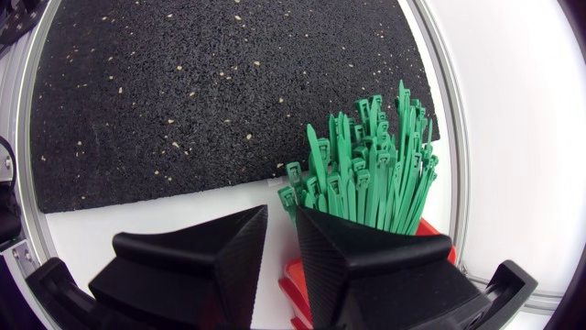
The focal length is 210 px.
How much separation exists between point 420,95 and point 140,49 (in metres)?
0.386

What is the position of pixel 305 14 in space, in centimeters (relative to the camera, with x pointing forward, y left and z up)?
(20.8, -2.5, 16.8)

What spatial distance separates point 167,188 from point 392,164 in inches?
6.72

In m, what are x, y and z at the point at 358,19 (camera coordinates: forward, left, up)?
(0.239, -0.106, 0.193)

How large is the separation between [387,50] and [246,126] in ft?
0.791

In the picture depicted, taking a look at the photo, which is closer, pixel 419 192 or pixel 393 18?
pixel 419 192

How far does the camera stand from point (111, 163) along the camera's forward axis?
0.439 ft

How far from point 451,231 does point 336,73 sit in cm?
44.6

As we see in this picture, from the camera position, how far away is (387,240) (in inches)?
1.86

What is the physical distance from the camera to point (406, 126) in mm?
133

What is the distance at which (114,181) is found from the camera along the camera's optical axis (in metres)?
0.134

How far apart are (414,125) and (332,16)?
0.185 m

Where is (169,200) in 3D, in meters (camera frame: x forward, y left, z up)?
(0.156, 0.098, -0.039)

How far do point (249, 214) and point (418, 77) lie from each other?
354 millimetres

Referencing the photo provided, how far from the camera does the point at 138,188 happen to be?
0.470 feet

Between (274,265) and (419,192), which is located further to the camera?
(274,265)

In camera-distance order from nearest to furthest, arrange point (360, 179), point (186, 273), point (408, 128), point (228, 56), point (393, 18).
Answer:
point (186, 273)
point (360, 179)
point (408, 128)
point (228, 56)
point (393, 18)

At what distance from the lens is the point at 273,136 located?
0.189m

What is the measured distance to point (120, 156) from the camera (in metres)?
0.138

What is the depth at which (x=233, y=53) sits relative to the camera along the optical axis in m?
0.177

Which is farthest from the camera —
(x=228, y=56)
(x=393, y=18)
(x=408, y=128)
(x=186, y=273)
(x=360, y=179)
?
(x=393, y=18)

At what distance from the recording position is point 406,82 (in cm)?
26.8
